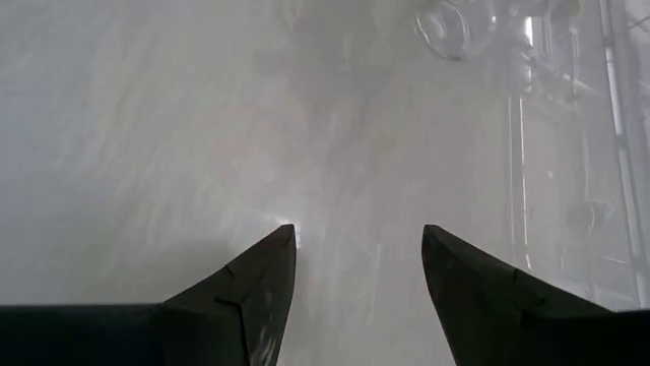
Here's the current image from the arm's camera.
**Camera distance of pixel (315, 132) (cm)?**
17.1cm

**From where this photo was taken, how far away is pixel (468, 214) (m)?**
0.202m

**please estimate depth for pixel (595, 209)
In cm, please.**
25.8cm

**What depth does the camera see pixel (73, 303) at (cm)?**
11.6cm

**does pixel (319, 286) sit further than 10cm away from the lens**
yep

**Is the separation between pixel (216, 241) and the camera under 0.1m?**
nope

